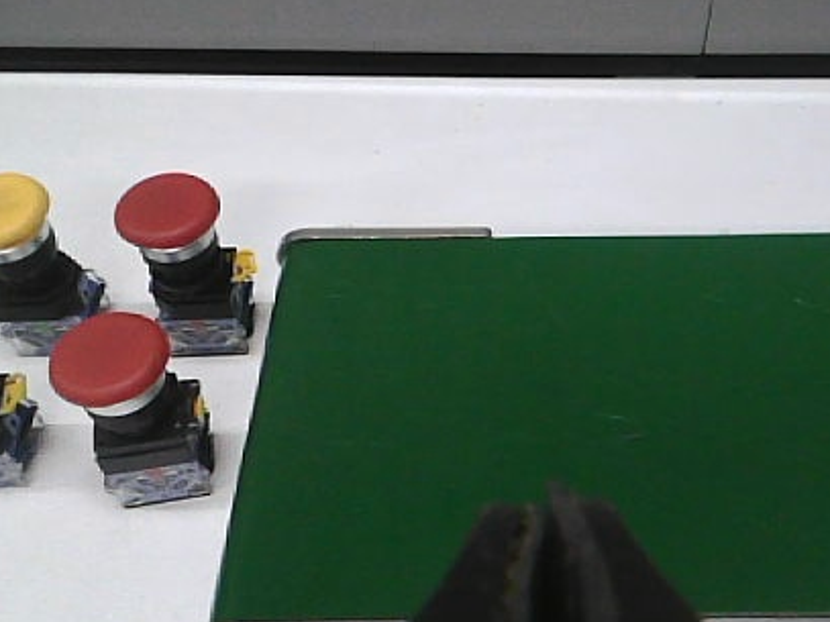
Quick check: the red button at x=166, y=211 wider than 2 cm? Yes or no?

Yes

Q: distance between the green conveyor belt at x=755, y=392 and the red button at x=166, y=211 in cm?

22.3 cm

